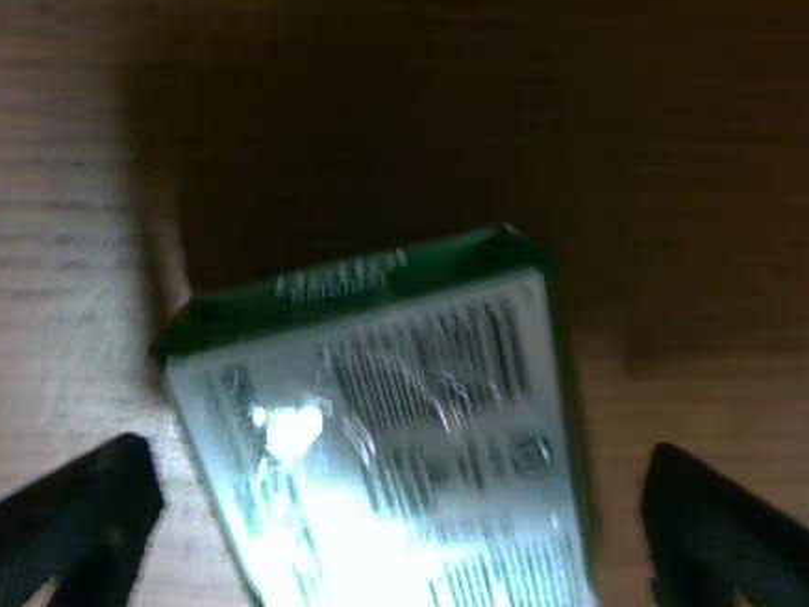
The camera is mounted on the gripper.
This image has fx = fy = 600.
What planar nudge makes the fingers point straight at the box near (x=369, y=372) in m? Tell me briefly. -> Jog 0.003 metres to the left and 0.025 metres up.
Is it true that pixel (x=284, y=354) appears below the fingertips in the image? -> No.
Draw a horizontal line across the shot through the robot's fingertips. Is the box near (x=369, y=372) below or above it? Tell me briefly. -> The box near (x=369, y=372) appears above the robot's fingertips in the shot.
